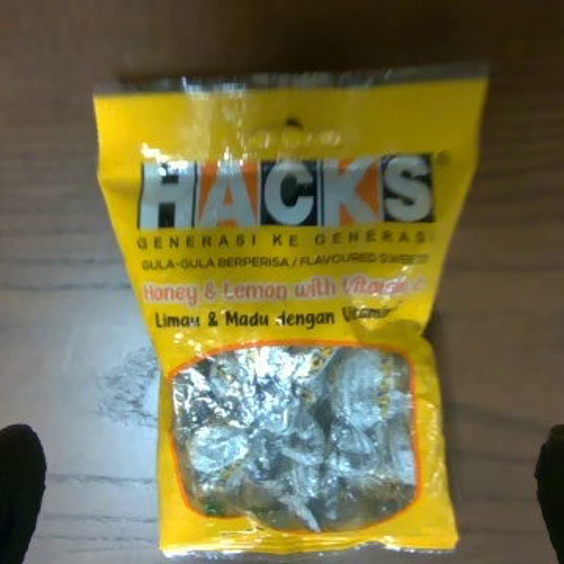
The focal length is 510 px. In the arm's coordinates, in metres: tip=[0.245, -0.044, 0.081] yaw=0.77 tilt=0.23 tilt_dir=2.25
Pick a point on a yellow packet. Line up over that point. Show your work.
Yellow packet: at (284, 179)
Going straight down, the gripper lands at: (284, 360)
Error right in the picture ≈ 0.001 m
Error up in the picture ≈ 0.052 m
Picture right, in the arm's axes = (cos(yaw), sin(yaw)) = (cos(0.77), sin(0.77)) = (0.718, 0.696)
Picture up, in the arm's axes = (-sin(yaw), cos(yaw)) = (-0.696, 0.718)
Move = error right * picture right + error up * picture up = 0.001 * (0.718, 0.696) + 0.052 * (-0.696, 0.718) = (-0.035, 0.038) m
Goal = tip + move = (0.245, -0.044) + (-0.035, 0.038) = (0.210, -0.006) m
Length of the move = sqrt((-0.035)^2 + 0.038^2) = 0.052 m
Lined up before the move (within 0.02 m)? 0.052 >= 0.02, so no
